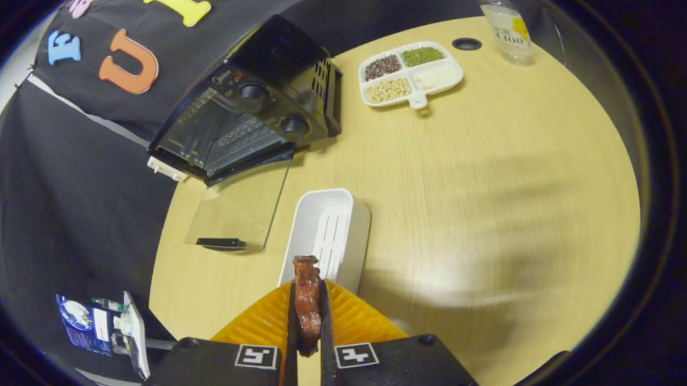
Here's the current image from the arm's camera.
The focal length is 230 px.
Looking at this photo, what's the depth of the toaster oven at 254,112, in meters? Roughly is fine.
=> 0.26m
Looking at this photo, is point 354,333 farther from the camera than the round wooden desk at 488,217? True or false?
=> false
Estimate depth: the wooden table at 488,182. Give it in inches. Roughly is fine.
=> 8in
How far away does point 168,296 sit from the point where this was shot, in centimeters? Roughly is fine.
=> 41cm
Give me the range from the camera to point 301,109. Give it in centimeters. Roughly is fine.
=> 26cm
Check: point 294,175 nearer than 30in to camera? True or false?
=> true
